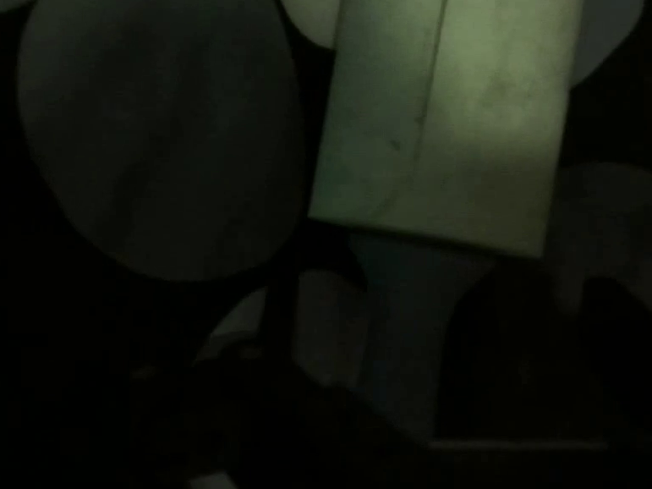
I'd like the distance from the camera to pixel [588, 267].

190 mm

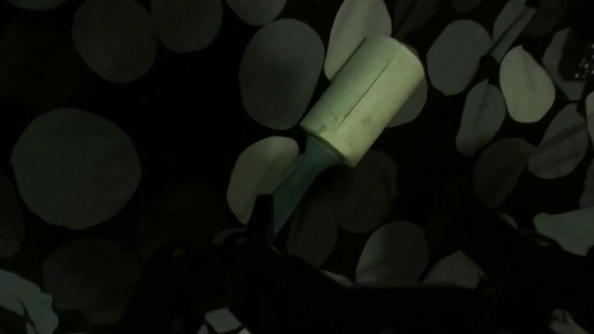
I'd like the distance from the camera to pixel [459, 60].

357 mm

